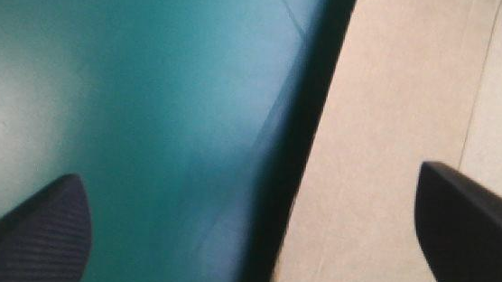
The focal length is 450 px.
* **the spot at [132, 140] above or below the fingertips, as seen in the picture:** above
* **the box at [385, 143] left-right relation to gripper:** right
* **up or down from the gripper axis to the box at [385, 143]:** down
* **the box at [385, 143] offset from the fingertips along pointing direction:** 0.12 m
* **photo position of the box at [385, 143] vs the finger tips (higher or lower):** higher
